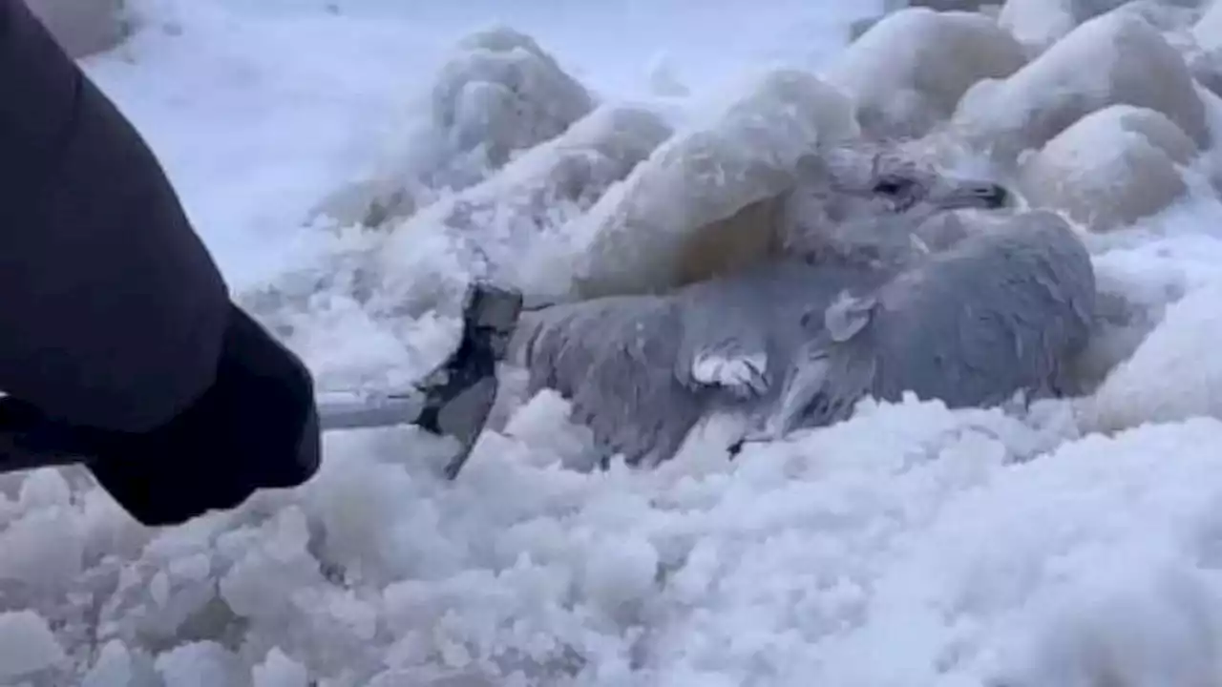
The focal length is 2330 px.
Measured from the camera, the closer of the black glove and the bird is the black glove.
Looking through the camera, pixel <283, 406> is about four feet away.
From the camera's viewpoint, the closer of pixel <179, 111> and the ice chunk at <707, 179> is the ice chunk at <707, 179>.
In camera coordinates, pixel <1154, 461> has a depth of four feet.
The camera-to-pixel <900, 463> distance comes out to four feet.
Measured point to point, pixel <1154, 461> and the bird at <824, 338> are one foot apart.
